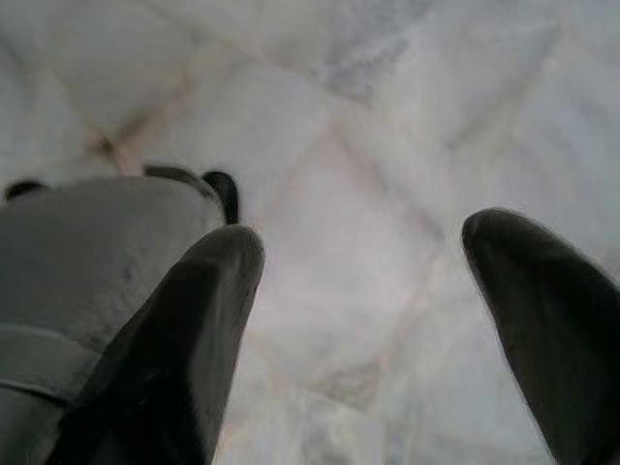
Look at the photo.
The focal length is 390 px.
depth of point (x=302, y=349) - 647 millimeters
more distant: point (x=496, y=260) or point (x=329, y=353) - point (x=329, y=353)
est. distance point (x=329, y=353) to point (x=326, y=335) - 32 millimeters
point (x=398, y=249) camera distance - 643 millimeters
